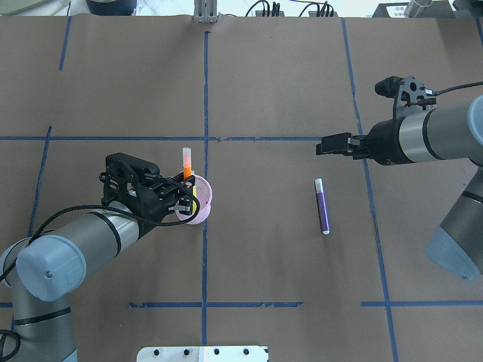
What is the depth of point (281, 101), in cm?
93.8
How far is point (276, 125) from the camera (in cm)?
91.2
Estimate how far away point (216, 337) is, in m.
0.734
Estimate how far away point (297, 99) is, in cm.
94.1
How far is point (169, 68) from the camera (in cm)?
97.5
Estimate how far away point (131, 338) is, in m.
0.733
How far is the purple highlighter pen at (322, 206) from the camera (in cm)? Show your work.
Opposite edges: (317, 178), (327, 234)
Physical size ≈ 13.8 cm
Apparent size = √((327 − 317)² + (234 − 178)²) = 57 px
Focal length ≈ 350 px
Depth = focal length × physical size / apparent size = 350 × 13.8 / 57 = 84.7 cm
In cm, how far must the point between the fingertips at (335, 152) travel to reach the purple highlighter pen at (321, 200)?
16.8
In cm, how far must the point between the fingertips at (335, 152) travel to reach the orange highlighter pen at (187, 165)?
29.6
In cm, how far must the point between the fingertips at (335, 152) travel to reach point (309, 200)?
17.7
